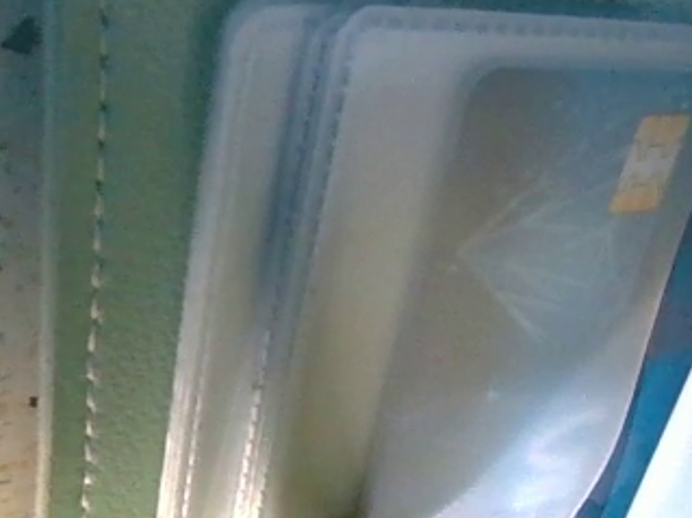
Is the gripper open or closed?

I can't tell, because the gripper isn't clearly visible in the photo.

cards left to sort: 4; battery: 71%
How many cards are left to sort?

There are 4 cards left to sort.

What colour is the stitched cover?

Green.

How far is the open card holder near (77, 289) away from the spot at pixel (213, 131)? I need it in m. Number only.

0.017

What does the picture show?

A close-up of a green stitched card holder with clear plastic sleeves, one holding a card with a gold chip.

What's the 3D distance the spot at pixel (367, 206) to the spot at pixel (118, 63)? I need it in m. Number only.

0.023

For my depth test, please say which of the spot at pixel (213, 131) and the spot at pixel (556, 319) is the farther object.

spot at pixel (556, 319)

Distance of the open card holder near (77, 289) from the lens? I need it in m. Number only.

0.069

